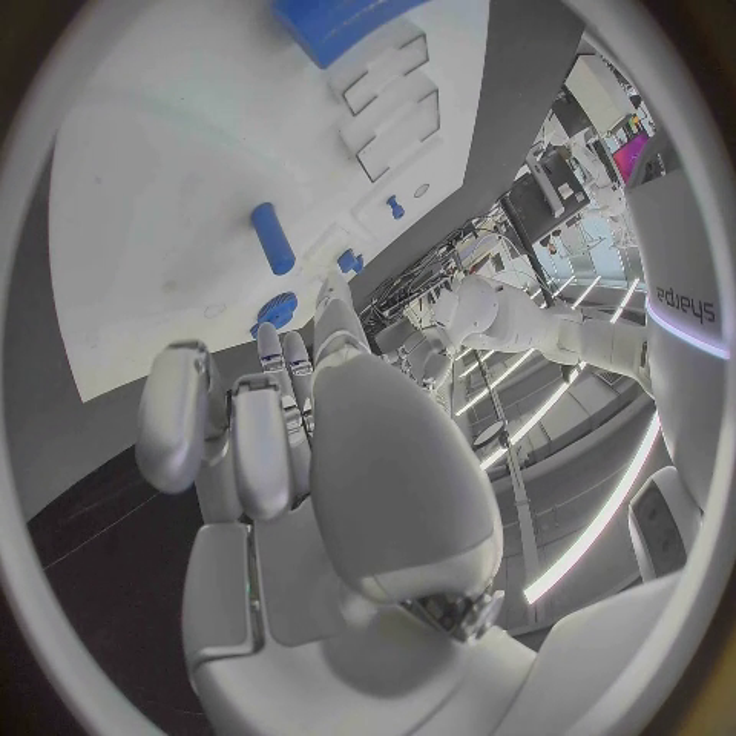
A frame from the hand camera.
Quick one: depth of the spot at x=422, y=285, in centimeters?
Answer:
74.8
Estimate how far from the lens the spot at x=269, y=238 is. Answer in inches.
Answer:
4.3
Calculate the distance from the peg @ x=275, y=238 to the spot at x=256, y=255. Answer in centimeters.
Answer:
6.8
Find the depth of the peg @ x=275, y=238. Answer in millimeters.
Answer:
110
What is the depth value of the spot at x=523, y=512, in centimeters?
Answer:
166.7
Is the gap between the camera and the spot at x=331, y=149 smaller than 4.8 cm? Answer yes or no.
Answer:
no
